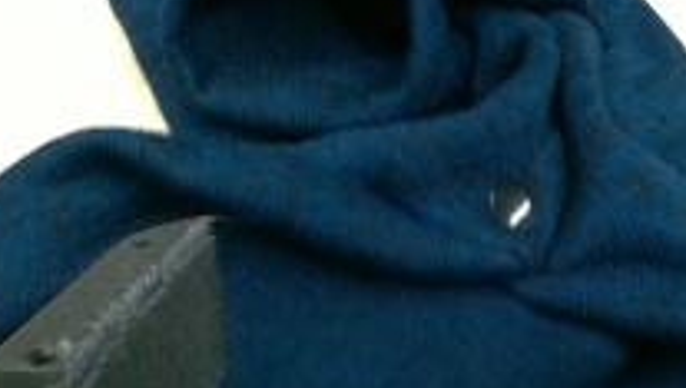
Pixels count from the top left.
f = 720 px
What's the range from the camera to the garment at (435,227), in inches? ~7.7 inches
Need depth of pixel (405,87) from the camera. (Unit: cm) ~22.1 centimetres
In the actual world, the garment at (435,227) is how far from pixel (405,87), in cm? ~4.9 centimetres
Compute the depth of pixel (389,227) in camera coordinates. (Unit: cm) ~19.3 centimetres
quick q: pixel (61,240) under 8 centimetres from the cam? nope
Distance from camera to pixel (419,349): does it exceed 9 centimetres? yep
